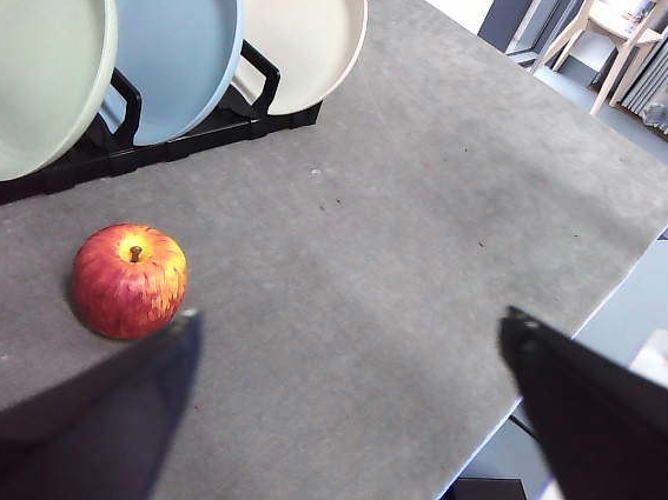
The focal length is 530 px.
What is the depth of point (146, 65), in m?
0.512
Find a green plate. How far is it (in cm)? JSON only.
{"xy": [33, 53], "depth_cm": 43.4}
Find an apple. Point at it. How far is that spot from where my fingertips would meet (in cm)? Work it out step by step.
Where the fingertips would meet: at (353, 326), depth ≈ 13.3 cm
Apple: at (129, 279), depth ≈ 34.7 cm
Forward = object depth − fingertip depth = 34.7 − 13.3 = 21.4 cm
Right of the fingertips ≈ -14.5 cm
Down from the fingertips ≈ 1.2 cm
Straight-line distance = √(forward² + right² + down²) = √(21.4² + (-14.5)² + 1.2²) = 25.9 cm
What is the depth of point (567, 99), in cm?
98.1
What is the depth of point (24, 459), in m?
0.071
